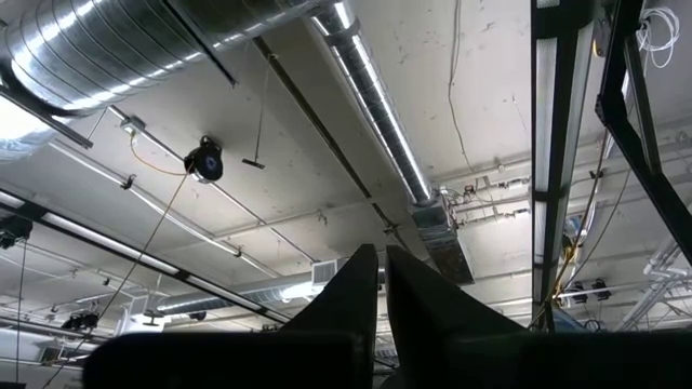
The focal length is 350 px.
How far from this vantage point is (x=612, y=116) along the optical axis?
2.614ft

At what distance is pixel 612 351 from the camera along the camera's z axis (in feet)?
0.118

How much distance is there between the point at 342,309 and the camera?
0.216ft

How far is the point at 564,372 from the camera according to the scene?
0.036 meters

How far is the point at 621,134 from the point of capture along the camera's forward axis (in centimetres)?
78.0

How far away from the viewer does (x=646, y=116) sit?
677mm
